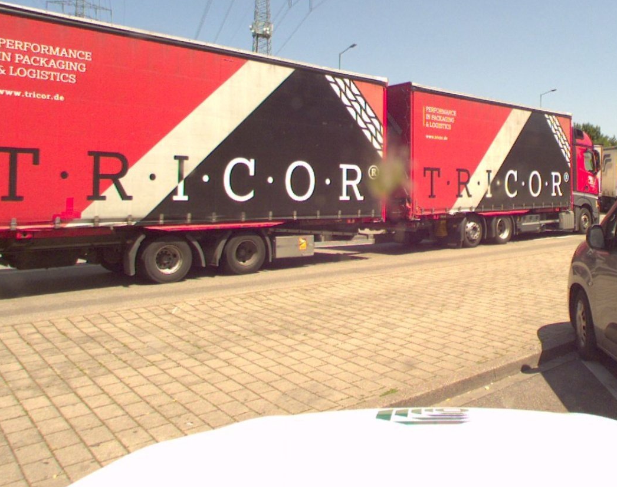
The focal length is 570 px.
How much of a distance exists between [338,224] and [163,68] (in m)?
4.49

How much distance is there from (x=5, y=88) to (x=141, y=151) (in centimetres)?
193

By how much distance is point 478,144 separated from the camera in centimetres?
1446

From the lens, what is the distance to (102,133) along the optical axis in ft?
30.2

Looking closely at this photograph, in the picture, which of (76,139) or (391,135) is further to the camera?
(391,135)

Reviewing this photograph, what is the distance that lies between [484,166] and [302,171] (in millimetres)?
5894

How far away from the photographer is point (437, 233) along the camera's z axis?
14.4m

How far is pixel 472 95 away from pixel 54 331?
37.6 feet

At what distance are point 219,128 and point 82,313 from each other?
14.4 ft

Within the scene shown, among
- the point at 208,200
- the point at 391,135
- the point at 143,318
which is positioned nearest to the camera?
the point at 143,318

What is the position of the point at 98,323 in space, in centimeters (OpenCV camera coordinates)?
(-210, 79, 660)

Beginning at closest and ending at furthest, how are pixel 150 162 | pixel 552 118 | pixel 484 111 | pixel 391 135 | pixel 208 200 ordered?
pixel 150 162 < pixel 208 200 < pixel 391 135 < pixel 484 111 < pixel 552 118

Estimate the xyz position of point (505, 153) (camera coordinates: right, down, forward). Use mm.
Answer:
(5617, -2498, 15342)

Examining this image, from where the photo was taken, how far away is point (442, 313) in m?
6.46

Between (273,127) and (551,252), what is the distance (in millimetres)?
6381

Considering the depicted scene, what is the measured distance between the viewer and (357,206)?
1225 cm

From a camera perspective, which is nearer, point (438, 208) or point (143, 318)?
point (143, 318)

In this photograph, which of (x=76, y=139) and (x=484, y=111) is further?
(x=484, y=111)

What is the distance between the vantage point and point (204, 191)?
10196mm

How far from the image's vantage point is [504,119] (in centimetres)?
1514

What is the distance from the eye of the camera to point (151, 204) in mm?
9676

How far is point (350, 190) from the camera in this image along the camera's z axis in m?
12.2

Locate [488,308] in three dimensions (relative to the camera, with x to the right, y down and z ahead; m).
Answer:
(2.17, 0.77, 6.67)
